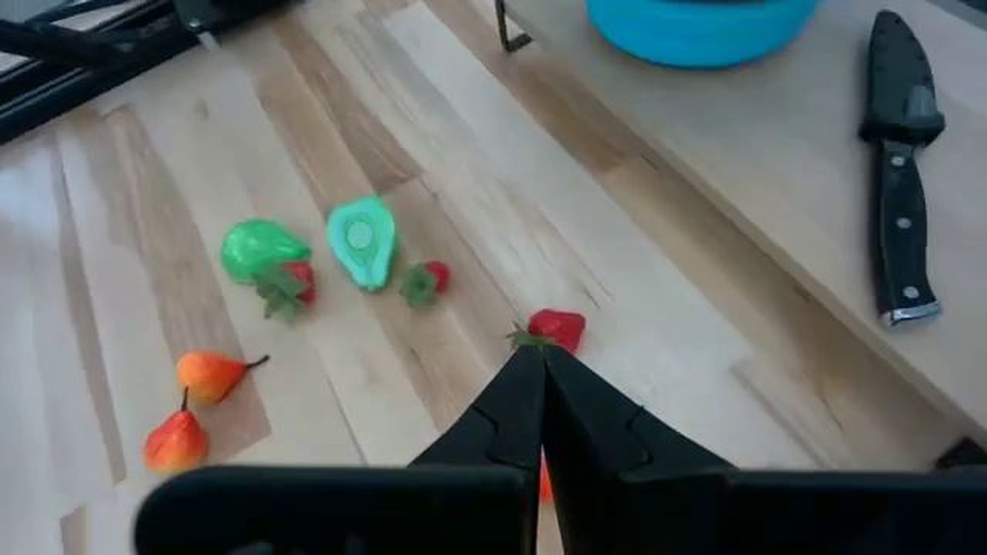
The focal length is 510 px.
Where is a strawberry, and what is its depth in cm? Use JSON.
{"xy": [426, 278], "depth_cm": 31.7}
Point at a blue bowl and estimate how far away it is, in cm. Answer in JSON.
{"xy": [683, 33], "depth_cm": 27.9}
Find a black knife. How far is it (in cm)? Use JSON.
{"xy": [902, 125], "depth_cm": 26.2}
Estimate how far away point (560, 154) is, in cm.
36.6
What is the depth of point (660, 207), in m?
0.334
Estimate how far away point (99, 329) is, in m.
0.361
